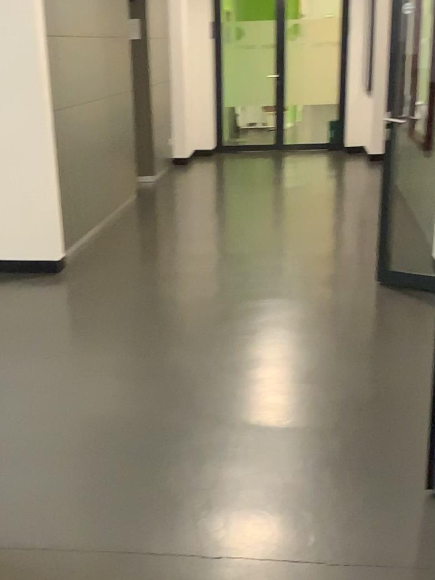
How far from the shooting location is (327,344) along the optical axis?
15.1 feet

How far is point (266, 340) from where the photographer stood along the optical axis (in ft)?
15.4

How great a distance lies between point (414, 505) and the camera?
2.98m

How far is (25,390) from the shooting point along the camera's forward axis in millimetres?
4080

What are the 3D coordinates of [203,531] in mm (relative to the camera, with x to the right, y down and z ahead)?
(-45, 788, 2832)

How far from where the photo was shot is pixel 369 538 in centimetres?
278

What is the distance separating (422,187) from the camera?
4.19 meters

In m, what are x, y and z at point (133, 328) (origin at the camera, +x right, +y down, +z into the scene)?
(-0.48, 0.22, 4.96)

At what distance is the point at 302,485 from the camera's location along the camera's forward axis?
10.3 feet

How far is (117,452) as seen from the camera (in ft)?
11.2

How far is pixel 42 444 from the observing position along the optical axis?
3.50 m
